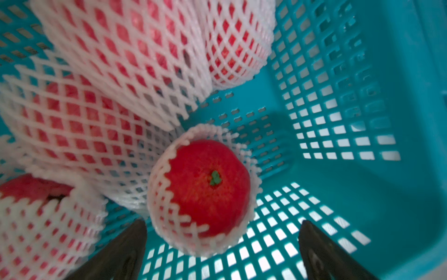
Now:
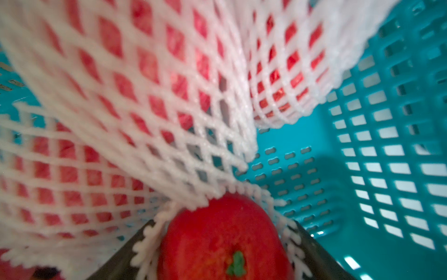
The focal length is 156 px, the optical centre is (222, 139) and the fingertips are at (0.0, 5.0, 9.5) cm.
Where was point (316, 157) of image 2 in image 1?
[270, 115]
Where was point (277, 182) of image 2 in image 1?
[242, 135]
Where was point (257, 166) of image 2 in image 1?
[226, 124]
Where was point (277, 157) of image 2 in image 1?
[241, 116]
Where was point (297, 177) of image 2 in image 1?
[256, 131]
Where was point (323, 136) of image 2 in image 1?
[273, 97]
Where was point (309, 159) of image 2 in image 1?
[265, 117]
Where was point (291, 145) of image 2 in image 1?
[251, 105]
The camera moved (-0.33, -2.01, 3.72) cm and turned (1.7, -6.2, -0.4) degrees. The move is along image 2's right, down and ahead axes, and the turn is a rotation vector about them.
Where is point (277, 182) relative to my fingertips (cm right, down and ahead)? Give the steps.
Same point in image 1: (242, 135)
Lens distortion: small, but non-square pixels can throw off triangulation
Estimated depth ≈ 13.9 cm
Right of the camera ≈ 4.9 cm
Down from the camera ≈ 3.6 cm
From the fingertips = (right, down, depth) - fingertips = (4.9, 3.6, 13.9) - (0.0, 5.0, 9.5) = (4.9, -1.4, 4.4) cm
Is that point where the fingertips would close? no
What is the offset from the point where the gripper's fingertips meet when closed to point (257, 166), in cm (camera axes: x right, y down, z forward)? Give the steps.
Same point in image 1: (226, 124)
Lens distortion: small, but non-square pixels can throw off triangulation
Estimated depth ≈ 14.0 cm
Right of the camera = (x - centre x) × depth / focal length = (257 - 222) × 14.0 / 156 = 3.1 cm
Down from the camera = (y - centre y) × depth / focal length = (166 - 139) × 14.0 / 156 = 2.4 cm
From the fingertips = (right, down, depth) - fingertips = (3.1, 2.4, 14.0) - (0.0, 5.0, 9.5) = (3.1, -2.6, 4.5) cm
Is that point where the fingertips would close? no
